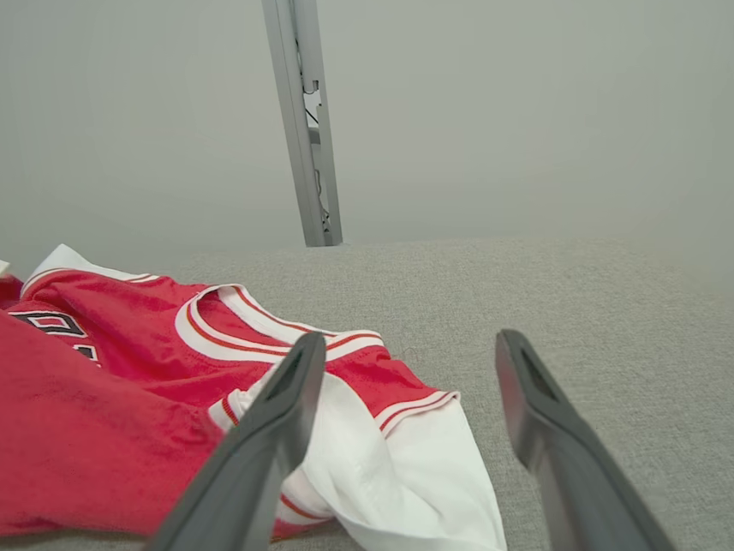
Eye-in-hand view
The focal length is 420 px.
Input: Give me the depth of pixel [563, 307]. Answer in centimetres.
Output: 31.8 cm.
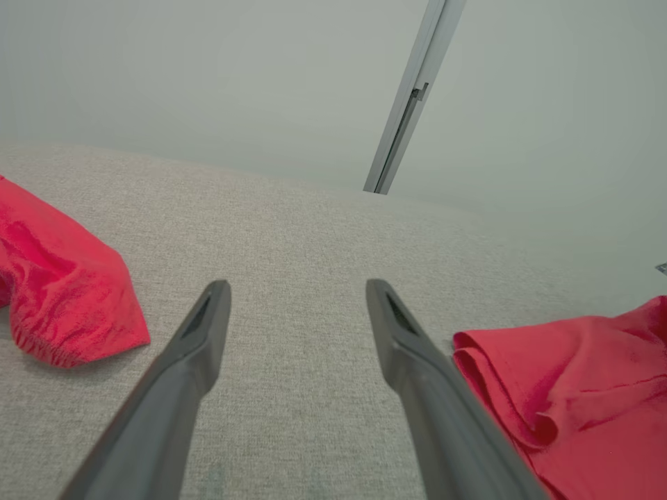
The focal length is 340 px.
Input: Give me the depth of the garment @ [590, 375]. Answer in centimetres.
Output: 24.4 cm.
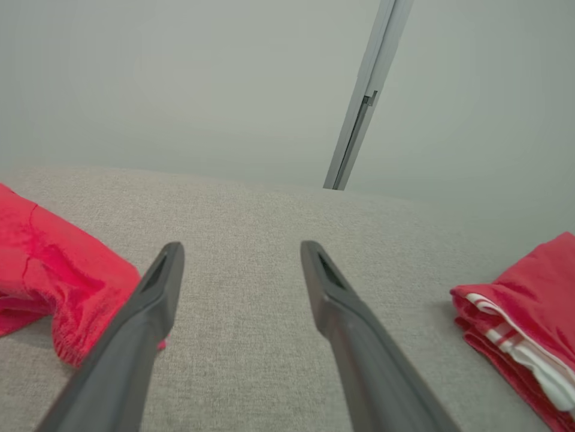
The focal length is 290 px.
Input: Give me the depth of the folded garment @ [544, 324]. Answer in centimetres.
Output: 23.6 cm.
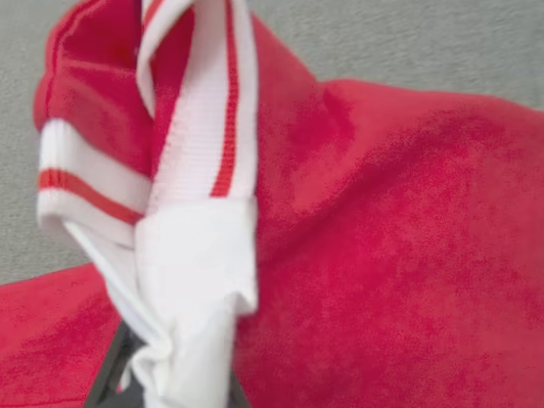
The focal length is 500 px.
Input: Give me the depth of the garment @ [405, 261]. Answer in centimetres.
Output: 18.3 cm.
